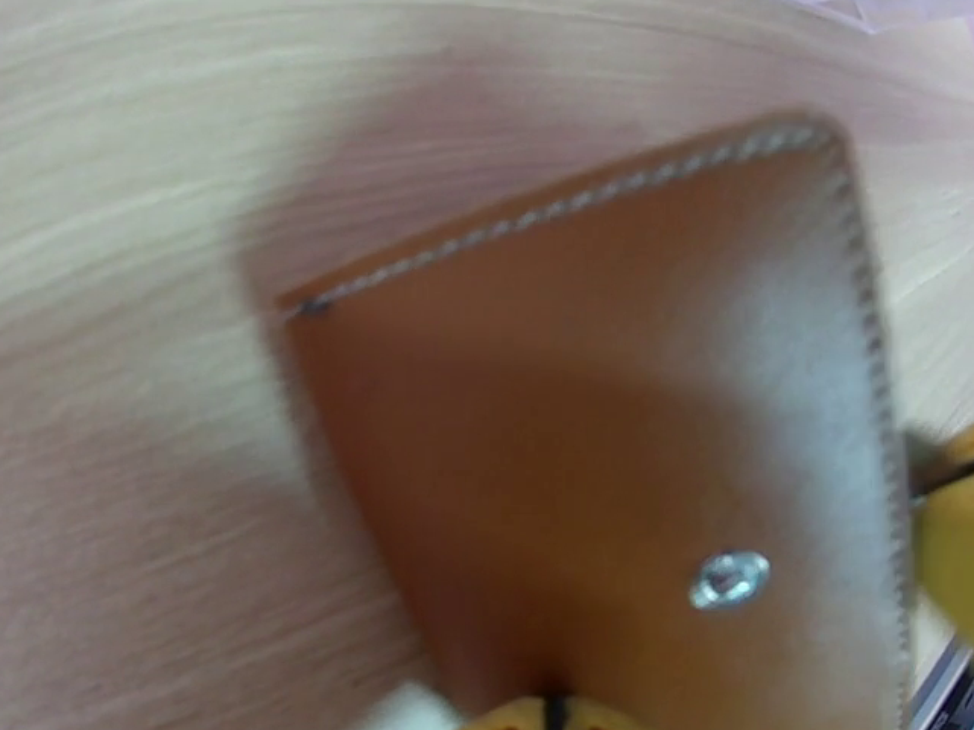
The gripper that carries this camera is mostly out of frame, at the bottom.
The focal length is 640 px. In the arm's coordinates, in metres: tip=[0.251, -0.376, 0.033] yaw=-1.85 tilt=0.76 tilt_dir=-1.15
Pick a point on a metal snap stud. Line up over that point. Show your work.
Metal snap stud: at (728, 580)
Spot straight below the gripper: (474, 671)
Gap right in the image: about 0.010 m
Gap up in the image: about 0.027 m
Image right, in the arm's axes = (cos(yaw), sin(yaw)) = (cos(-1.85), sin(-1.85)) = (-0.276, -0.961)
Image up, in the arm's axes = (-sin(yaw), cos(yaw)) = (0.961, -0.276)
Move = gap right * image right + gap up * image up = 0.010 * (-0.276, -0.961) + 0.027 * (0.961, -0.276) = (0.023, -0.017) m
Goal = tip + move = (0.251, -0.376) + (0.023, -0.017) = (0.274, -0.393) m
Distance to move = sqrt(0.023^2 + (-0.017)^2) = 0.029 m
Lined up before the move (within 0.02 m)? 0.029 >= 0.02, so no
